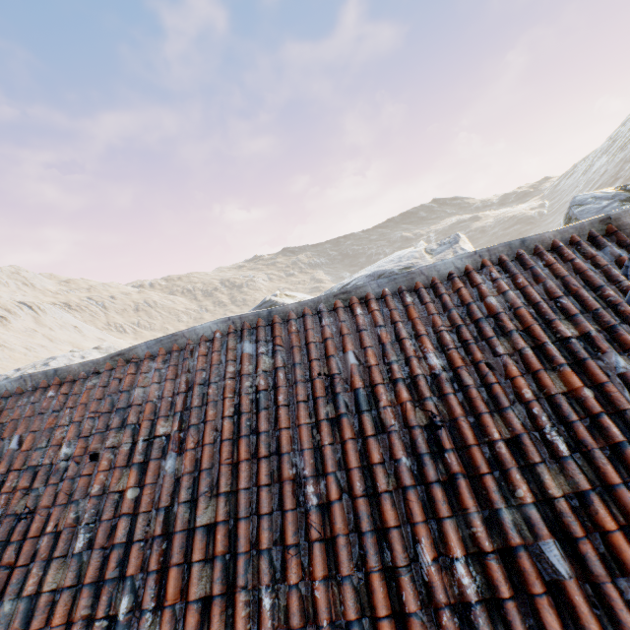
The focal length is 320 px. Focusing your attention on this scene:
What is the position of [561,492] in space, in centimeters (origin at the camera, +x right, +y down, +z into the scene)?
(166, 120, 212)

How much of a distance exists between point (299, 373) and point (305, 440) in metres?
0.67

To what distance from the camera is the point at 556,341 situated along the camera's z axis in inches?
109

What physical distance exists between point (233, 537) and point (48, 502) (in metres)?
2.01

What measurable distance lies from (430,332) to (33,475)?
4.36 metres

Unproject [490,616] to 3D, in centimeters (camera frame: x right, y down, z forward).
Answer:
(104, 179, 186)

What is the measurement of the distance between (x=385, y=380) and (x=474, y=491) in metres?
1.07

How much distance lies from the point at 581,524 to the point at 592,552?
159 millimetres

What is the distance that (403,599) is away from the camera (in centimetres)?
198

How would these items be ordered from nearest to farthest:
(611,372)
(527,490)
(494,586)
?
(494,586) < (527,490) < (611,372)

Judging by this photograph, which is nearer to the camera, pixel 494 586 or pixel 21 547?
pixel 494 586

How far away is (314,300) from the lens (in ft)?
12.1

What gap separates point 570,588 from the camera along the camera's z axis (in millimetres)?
1824

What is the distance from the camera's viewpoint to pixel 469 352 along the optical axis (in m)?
2.91

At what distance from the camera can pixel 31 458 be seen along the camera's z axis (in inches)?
133

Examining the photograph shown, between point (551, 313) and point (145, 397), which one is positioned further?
point (145, 397)

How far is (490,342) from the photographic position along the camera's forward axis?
2.89 meters

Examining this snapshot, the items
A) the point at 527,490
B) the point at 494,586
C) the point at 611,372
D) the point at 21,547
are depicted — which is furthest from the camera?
the point at 21,547

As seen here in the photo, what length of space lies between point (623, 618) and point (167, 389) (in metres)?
3.83

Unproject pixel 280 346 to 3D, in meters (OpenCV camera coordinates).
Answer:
(-0.38, 0.34, 3.46)

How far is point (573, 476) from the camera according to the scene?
214 centimetres

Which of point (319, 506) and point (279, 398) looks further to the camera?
point (279, 398)

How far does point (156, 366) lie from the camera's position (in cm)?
372
